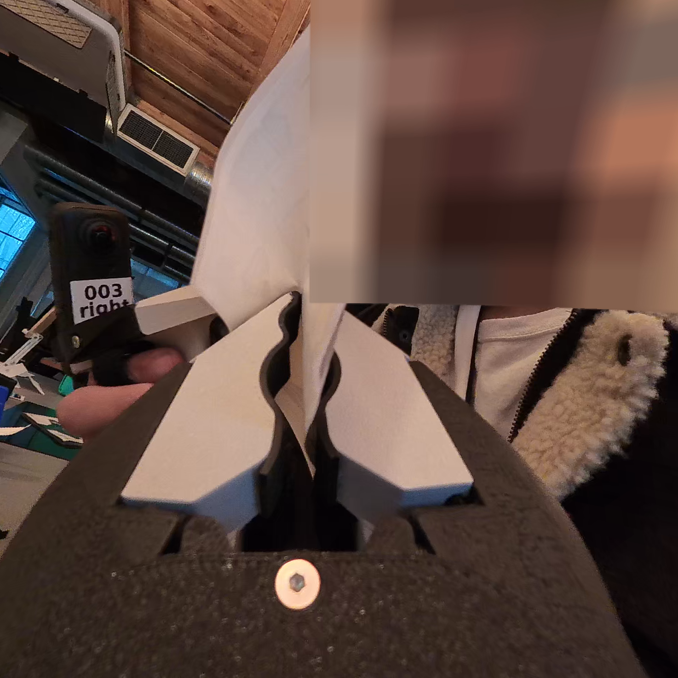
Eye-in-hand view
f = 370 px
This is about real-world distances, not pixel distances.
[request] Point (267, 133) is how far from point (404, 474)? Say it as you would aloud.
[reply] eleven centimetres
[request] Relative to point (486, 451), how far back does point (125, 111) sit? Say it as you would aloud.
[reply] two hundred ninety-four centimetres
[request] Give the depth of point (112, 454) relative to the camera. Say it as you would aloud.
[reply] seven centimetres
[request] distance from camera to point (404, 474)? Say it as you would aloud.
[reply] seven centimetres
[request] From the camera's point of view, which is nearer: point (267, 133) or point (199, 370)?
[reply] point (199, 370)
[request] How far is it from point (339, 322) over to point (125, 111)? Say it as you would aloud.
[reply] three hundred ninety-nine centimetres
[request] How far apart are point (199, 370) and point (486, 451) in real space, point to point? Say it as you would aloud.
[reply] seven centimetres
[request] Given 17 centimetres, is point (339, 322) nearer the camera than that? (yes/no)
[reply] yes
